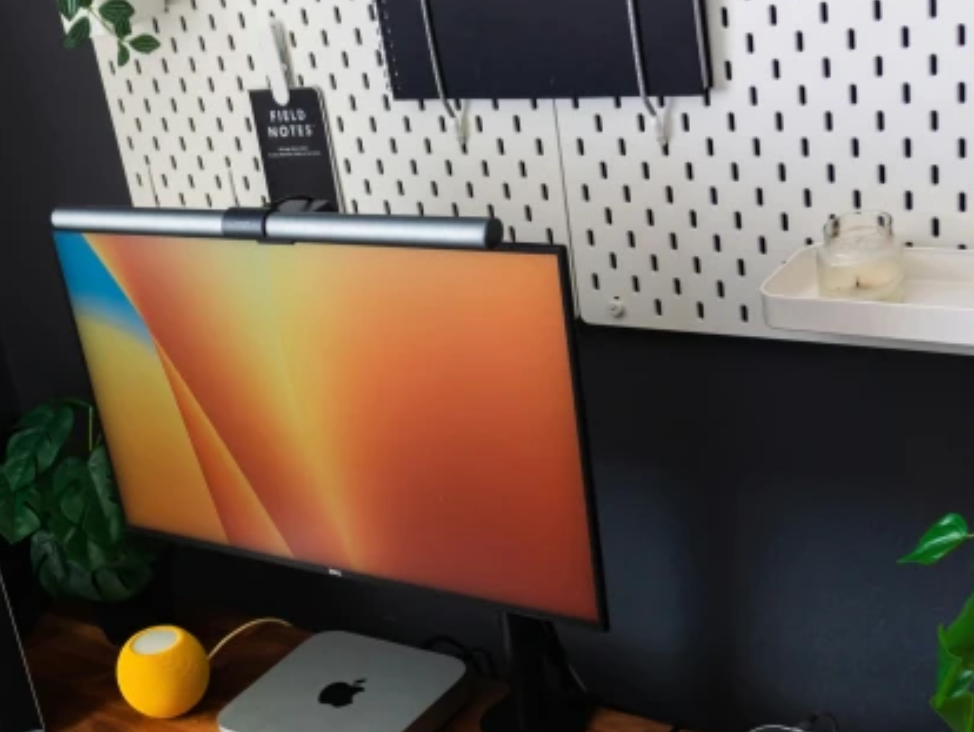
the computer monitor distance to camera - 2.4m.
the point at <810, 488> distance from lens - 2.3m.
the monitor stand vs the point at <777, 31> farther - The monitor stand.
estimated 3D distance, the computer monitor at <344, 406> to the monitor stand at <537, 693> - 0.3m.
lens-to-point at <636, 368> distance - 2.4m.
